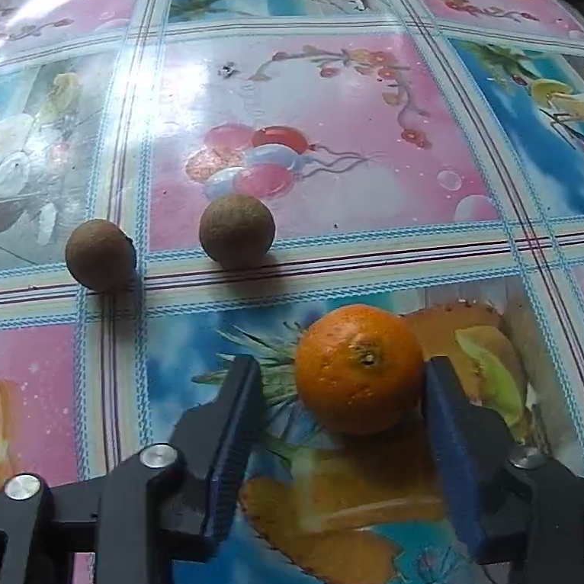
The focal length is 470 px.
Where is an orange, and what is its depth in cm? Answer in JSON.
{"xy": [360, 357], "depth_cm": 10.9}
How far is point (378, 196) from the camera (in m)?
0.169
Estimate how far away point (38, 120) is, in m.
0.170
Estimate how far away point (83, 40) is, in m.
0.203
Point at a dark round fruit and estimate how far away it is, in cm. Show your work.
Location: (237, 229)
Opposite edges: (199, 232), (274, 232)
Size in the image = 274 − 199 = 75 px
True size ≈ 2.3 cm
Distance from the camera = focal length × true size ÷ size in the image = 470 × 2.3 ÷ 75 = 14.4 cm
